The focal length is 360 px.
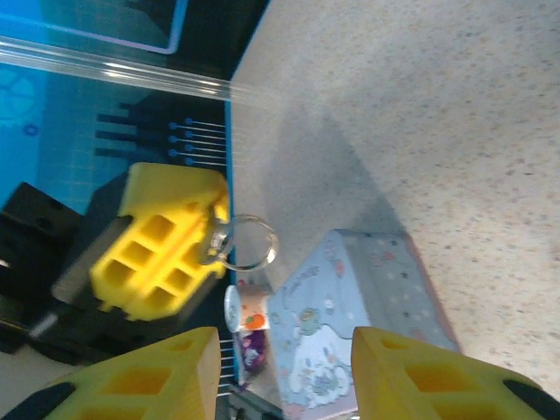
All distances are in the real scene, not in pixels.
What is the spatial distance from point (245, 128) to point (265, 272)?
0.326 m

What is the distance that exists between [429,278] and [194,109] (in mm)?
786

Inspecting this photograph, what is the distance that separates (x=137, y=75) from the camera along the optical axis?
861 millimetres

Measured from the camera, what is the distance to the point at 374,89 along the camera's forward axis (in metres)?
0.366

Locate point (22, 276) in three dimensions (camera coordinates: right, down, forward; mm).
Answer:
(-107, 28, 145)

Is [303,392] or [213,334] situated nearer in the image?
[213,334]

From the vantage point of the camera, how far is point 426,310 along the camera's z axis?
26.5 cm

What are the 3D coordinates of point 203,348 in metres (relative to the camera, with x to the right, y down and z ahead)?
(-0.017, 0.031, 0.077)

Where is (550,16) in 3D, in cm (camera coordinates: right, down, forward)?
(16.4, -11.7, 21.5)

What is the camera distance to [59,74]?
0.806 metres

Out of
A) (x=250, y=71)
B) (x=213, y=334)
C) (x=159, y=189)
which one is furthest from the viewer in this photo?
(x=250, y=71)

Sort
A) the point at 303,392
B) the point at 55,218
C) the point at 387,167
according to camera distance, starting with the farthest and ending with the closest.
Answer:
the point at 387,167
the point at 303,392
the point at 55,218

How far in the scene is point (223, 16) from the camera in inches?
29.30

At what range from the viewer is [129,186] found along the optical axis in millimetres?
135

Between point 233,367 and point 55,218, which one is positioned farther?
point 233,367

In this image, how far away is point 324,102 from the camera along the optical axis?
45.9cm

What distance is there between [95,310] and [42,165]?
29.89 inches

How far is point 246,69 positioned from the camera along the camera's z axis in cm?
77.4

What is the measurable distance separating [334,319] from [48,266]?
20.1 centimetres

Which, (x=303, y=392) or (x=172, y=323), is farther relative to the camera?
(x=303, y=392)

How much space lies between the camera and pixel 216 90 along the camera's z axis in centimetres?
93.7

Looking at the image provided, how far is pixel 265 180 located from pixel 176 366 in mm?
573

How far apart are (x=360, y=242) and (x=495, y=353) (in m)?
0.117
